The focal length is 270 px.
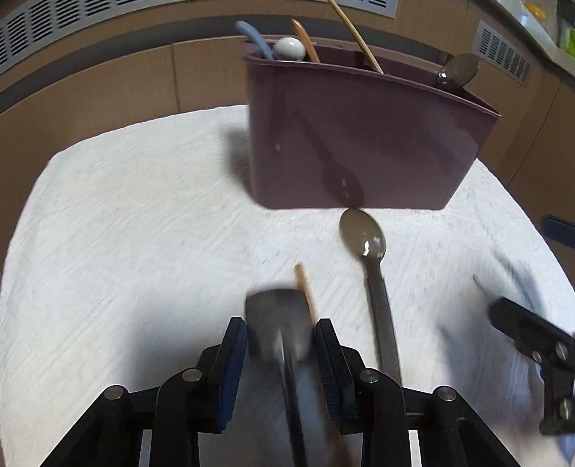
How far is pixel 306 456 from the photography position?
0.088 m

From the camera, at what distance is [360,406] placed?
0.205ft

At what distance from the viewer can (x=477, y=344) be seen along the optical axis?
0.130 meters

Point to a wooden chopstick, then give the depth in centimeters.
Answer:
(301, 277), 15.2 centimeters

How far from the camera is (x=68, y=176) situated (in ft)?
0.639

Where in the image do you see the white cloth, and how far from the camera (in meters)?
(128, 244), 0.154 meters

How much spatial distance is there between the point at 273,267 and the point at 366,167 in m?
0.089

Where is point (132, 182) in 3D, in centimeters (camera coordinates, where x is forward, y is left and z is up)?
(19.4, 13.0, 4.6)

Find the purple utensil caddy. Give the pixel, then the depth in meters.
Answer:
[356,145], 0.151 meters

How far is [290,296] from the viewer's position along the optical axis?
0.459 ft

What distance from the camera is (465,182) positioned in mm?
250

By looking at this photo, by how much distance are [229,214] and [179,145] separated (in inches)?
4.46

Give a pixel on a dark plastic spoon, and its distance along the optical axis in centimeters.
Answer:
[364,239], 16.8 centimeters

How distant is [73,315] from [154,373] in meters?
0.068

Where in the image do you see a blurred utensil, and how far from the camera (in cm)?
(278, 321), 12.9 cm

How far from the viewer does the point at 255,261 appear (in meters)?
0.156

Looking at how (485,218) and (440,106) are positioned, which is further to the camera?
(485,218)

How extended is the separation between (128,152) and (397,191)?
24.9 cm

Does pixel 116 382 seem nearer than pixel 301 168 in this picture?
Yes

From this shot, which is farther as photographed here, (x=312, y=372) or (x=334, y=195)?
(x=334, y=195)

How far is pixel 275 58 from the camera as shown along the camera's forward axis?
0.155 meters

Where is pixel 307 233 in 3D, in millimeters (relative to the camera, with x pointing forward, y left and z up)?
(175, -13, 0)
